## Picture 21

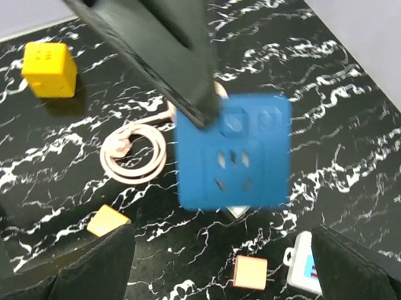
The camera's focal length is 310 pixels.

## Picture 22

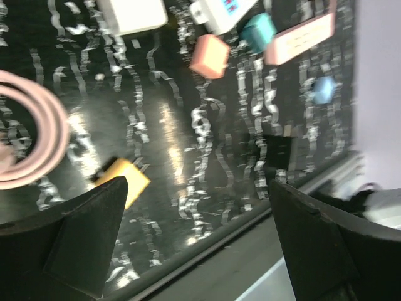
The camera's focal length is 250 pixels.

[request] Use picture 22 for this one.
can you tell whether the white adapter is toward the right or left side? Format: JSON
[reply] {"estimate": "left"}
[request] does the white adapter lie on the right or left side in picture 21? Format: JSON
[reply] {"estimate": "right"}
